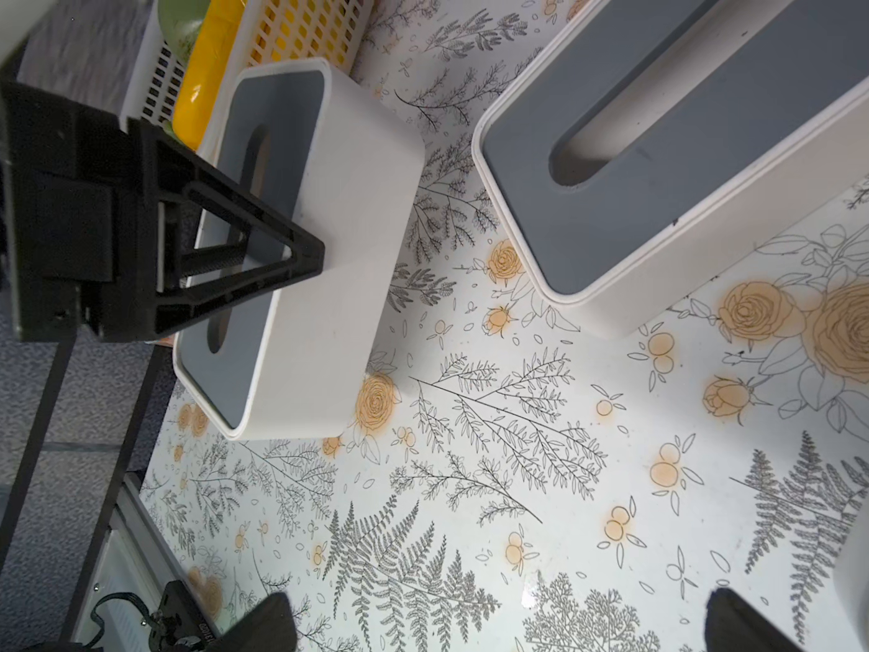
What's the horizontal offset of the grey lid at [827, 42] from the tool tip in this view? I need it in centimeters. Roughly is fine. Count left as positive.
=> -11
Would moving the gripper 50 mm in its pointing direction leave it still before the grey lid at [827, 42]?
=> yes
